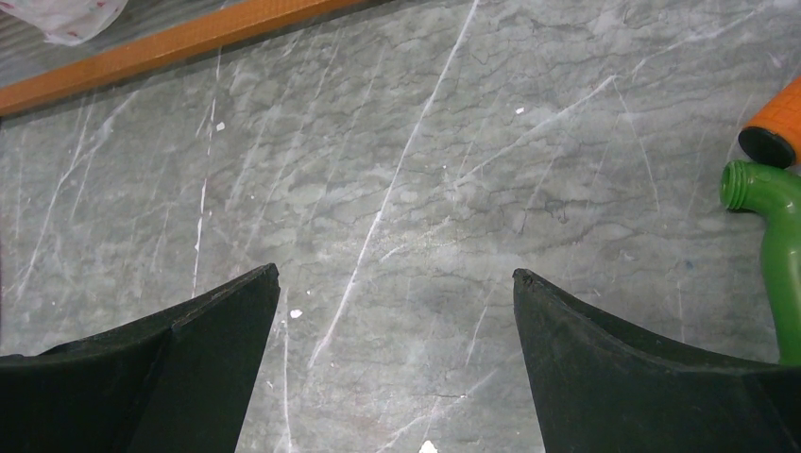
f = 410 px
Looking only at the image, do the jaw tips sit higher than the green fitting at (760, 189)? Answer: no
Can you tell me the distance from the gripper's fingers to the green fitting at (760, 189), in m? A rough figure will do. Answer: 0.15
